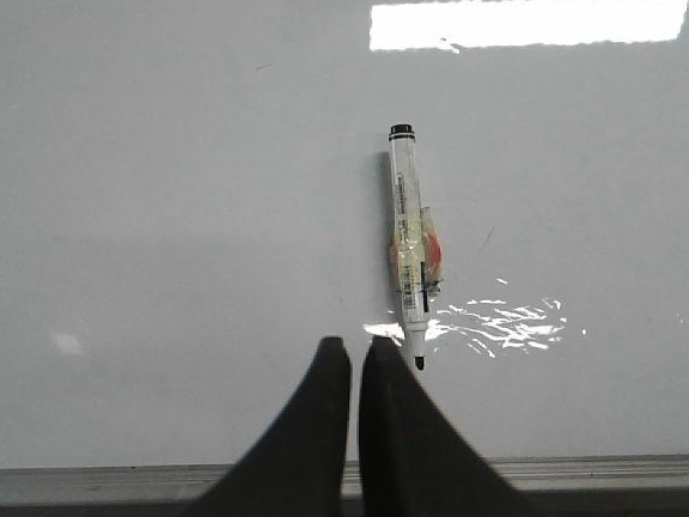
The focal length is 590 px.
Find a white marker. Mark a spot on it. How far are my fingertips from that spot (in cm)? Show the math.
Where the fingertips would meet: pixel (355, 379), depth: about 11.6 cm
White marker: pixel (408, 224), depth: about 32.8 cm
Ahead = object depth - fingertip depth = 32.8 - 11.6 = 21.2 cm
Right of the fingertips: about 2.9 cm
Down from the fingertips: about -2.6 cm
Total distance = sqrt(ahead^2 + right^2 + down^2) = sqrt(21.2^2 + 2.9^2 + (-2.6)^2) = 21.6 cm
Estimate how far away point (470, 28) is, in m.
0.371
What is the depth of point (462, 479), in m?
0.070
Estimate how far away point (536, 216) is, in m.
0.356
